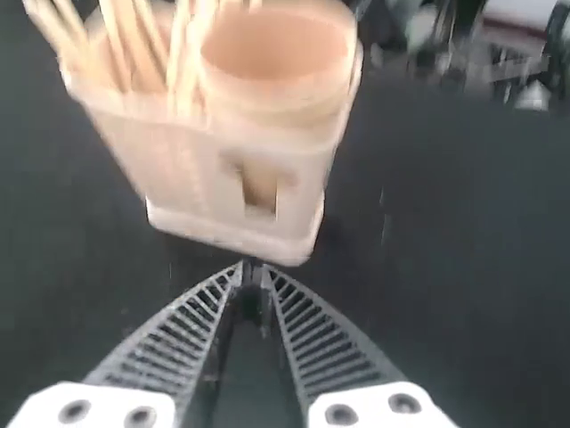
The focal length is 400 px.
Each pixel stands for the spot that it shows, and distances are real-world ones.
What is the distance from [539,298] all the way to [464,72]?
1.187m

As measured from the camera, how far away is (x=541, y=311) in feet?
0.984

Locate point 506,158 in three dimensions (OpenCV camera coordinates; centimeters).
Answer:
(19.9, -4.4, 35.7)

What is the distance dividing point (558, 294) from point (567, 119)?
172mm

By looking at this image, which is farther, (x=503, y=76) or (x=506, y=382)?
(x=503, y=76)

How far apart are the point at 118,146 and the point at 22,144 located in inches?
6.73

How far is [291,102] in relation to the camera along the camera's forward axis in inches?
7.59

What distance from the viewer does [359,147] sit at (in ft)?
1.188

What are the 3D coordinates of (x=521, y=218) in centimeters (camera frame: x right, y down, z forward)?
(19.8, 0.9, 33.2)

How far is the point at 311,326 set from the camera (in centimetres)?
9.9

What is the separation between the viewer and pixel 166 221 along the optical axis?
319 mm

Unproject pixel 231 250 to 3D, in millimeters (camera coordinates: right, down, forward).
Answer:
(-38, 33, 318)

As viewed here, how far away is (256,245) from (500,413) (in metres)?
0.204

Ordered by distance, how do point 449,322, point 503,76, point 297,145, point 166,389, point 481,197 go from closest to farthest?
point 166,389 → point 297,145 → point 449,322 → point 481,197 → point 503,76

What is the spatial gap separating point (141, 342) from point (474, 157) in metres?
0.343

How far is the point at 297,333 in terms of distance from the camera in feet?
0.318

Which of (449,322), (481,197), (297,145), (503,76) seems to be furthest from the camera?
(503,76)

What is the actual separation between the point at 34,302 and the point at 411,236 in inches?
11.49

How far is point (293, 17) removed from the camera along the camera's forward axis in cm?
21.3

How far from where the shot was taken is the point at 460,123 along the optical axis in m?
0.374

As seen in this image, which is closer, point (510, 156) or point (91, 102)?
point (91, 102)

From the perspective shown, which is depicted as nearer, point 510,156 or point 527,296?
point 527,296

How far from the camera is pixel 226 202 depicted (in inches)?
10.87
